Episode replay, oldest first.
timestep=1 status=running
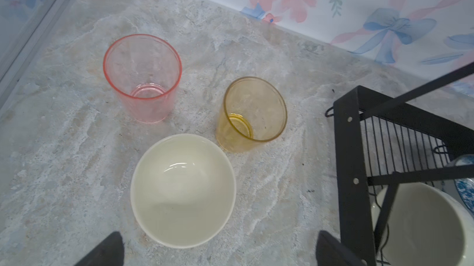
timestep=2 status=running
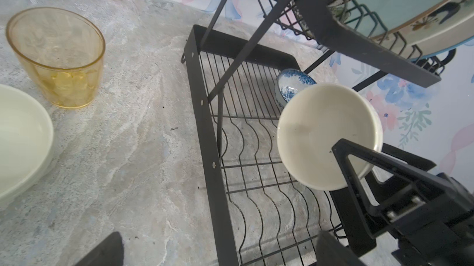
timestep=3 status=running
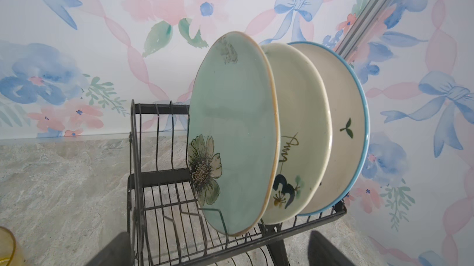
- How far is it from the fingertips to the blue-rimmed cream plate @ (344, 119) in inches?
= 6.6
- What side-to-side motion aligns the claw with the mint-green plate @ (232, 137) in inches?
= right 0.6
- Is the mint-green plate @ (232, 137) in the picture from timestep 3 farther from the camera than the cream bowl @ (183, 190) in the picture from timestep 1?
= No
